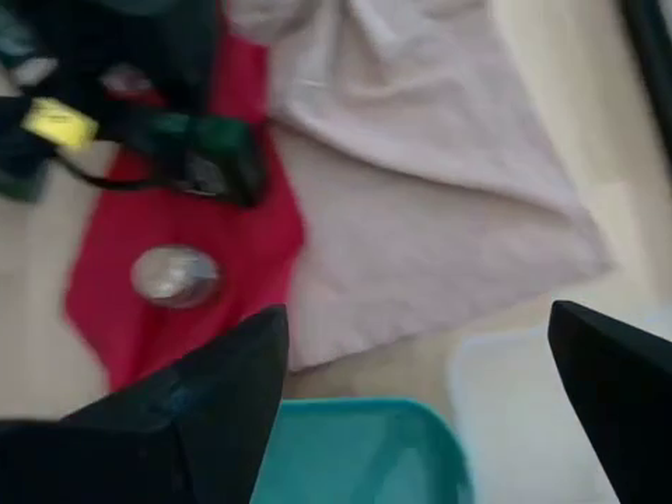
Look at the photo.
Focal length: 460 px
[request] How far is the point at x=468, y=42 from the point at x=497, y=224 in m? Digits only.
[reply] 0.140
[request] How far apart are the point at x=592, y=377 and the point at x=346, y=485 in real space, point to point in m? Digits only.
[reply] 0.252
[request] The point at x=252, y=321 — depth in m? Digits only.
[reply] 0.096
